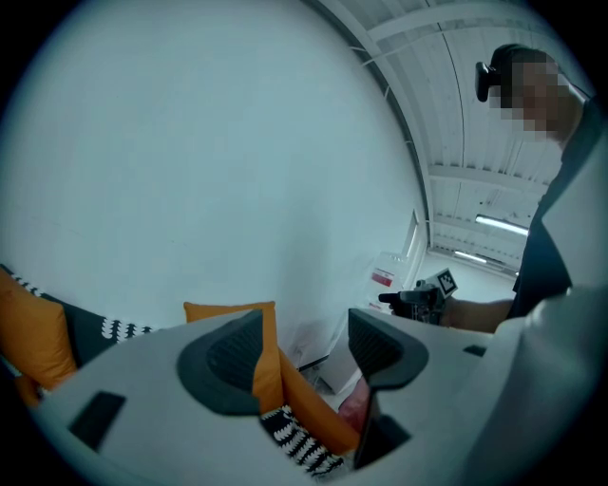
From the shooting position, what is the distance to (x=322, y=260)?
0.818 metres

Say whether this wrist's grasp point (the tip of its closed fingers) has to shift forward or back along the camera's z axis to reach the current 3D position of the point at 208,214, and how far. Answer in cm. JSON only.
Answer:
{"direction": "forward", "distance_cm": 30.6}

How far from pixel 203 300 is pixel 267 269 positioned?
286 millimetres

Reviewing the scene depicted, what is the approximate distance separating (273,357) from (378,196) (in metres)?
1.259

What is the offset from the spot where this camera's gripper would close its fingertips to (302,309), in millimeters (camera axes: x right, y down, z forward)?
(-22, 359, 708)

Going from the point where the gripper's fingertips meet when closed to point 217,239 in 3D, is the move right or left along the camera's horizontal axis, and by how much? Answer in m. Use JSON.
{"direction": "left", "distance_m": 0.312}

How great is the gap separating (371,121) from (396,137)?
533mm

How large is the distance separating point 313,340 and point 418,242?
12.348ft

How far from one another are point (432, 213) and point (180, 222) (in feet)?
12.167

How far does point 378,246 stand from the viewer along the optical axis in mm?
1261

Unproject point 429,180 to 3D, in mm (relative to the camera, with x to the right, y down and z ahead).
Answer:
(1842, -903, 1624)

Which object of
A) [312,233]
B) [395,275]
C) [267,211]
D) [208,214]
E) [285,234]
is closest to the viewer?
[208,214]

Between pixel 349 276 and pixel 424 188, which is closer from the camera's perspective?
pixel 349 276

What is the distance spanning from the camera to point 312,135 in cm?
57.6

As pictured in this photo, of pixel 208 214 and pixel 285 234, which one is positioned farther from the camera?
pixel 285 234

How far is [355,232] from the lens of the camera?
3.162ft

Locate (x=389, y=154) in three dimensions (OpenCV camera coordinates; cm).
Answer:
(77.0, -79.5, 106.9)

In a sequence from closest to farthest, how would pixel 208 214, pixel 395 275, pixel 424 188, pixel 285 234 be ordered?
1. pixel 208 214
2. pixel 285 234
3. pixel 395 275
4. pixel 424 188

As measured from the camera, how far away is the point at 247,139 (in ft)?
1.386

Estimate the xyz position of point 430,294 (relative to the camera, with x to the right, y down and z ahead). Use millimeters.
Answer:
(303, 128, 268)

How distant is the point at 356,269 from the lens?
109.7 cm

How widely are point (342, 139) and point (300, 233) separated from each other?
590 millimetres

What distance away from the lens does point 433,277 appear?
305 millimetres

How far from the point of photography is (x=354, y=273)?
43.30 inches

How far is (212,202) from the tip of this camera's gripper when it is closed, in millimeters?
471

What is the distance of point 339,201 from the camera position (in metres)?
0.788

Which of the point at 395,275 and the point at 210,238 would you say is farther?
the point at 395,275
